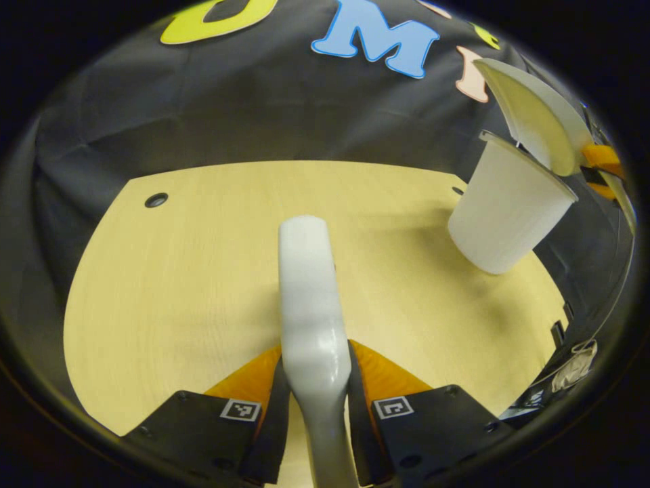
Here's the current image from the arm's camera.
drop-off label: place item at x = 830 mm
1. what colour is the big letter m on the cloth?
light blue
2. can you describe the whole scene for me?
a gripper with two fingers is holding a smooth, pale object over a light wood table. off to the right there's a container with its lid held up by another orange-tipped gripper. a dark cloth hangs behind the table with big colourful letters on it.
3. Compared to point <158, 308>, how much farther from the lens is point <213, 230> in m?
0.111m.
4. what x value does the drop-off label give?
the label gives x as 830 mm.
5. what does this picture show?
it's a fisheye view of a gripper holding a pale object above a wooden table, with an open-lidded container nearby.
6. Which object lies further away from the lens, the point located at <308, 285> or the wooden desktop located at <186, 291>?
The wooden desktop, by depth.
